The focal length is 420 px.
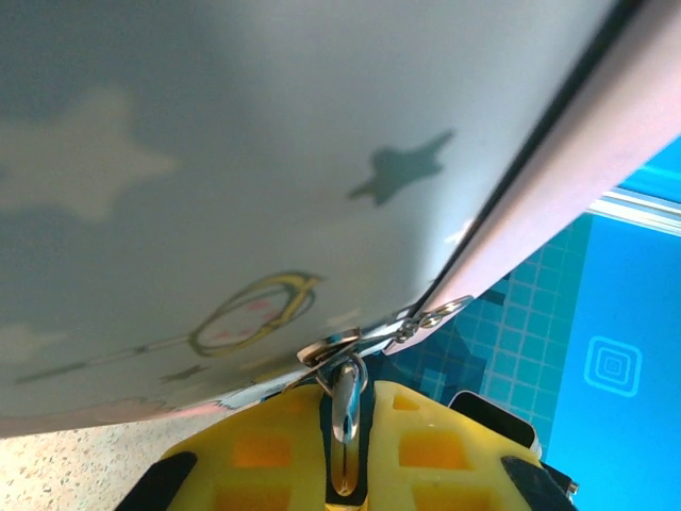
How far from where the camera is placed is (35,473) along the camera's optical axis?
0.177 meters

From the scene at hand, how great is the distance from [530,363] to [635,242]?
0.270 metres

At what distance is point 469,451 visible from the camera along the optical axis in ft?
0.210

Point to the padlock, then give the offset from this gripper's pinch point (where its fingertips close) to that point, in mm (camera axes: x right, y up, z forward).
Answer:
(344, 410), offset (-1, 9, -25)

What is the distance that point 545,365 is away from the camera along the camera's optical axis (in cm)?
62.1

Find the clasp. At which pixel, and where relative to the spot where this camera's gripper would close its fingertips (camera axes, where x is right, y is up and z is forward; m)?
[338, 347], offset (-0.002, 0.017, -0.014)

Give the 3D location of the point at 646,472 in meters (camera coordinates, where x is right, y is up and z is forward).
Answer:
(0.424, -0.301, 0.568)

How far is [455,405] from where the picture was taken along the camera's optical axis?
8.18 inches

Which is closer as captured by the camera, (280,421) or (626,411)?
(280,421)

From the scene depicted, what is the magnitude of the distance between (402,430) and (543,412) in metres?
0.637

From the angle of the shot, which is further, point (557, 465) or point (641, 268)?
point (641, 268)

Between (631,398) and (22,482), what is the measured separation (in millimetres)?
712

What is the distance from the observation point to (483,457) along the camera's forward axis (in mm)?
62

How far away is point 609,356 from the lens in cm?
61.8

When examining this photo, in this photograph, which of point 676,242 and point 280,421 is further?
point 676,242

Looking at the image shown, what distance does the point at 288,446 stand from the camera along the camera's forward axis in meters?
0.068

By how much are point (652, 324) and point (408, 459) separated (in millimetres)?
729

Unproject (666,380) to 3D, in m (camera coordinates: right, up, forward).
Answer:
(0.479, -0.185, 0.602)

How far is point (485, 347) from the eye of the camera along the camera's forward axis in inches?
24.98
